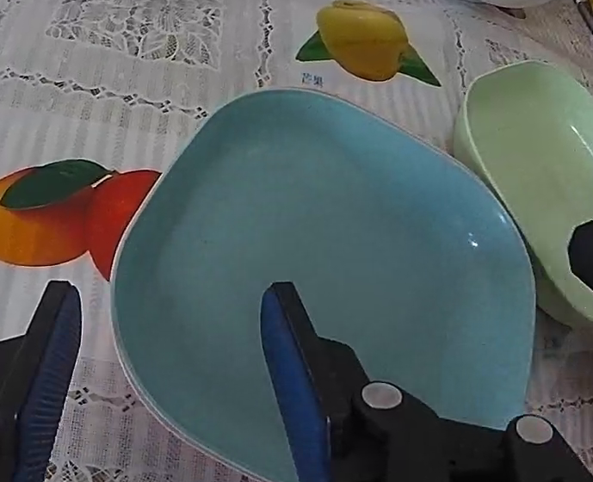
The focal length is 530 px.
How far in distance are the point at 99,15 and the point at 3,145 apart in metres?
0.09

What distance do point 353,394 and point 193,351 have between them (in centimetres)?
7.9

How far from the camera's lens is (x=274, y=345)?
11.0cm

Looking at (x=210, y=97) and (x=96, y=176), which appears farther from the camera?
(x=210, y=97)

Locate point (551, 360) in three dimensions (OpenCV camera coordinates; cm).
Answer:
(12.3, 5.9, 22.7)

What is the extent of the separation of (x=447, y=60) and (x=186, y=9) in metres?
0.15

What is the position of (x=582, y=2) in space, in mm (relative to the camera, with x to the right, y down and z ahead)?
(287, -206, 417)

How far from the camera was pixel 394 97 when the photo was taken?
26.2 cm

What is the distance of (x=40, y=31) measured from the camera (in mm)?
204

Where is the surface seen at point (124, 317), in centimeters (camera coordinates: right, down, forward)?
(-4.5, 2.1, 13.6)

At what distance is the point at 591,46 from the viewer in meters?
0.39

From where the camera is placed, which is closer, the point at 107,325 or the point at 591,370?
the point at 107,325

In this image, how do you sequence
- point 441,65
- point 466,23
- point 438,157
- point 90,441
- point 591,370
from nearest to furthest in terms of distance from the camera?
point 90,441 < point 438,157 < point 591,370 < point 441,65 < point 466,23

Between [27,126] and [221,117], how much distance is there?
0.08 m

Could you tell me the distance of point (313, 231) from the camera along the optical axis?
0.641 feet

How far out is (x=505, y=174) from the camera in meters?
0.27

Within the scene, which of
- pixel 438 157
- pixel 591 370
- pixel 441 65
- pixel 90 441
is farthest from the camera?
pixel 441 65

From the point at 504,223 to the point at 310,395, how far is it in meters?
0.15

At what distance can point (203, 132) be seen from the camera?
17.3cm

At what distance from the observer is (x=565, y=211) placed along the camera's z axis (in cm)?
27.4

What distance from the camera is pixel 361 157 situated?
209 millimetres

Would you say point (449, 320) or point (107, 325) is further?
point (449, 320)

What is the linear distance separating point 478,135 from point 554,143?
0.07 meters
